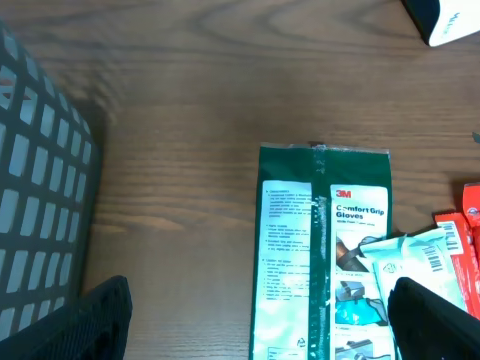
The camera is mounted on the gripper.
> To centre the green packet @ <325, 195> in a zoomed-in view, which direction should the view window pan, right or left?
Right
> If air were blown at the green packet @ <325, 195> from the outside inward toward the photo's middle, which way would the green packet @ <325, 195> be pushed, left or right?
Left
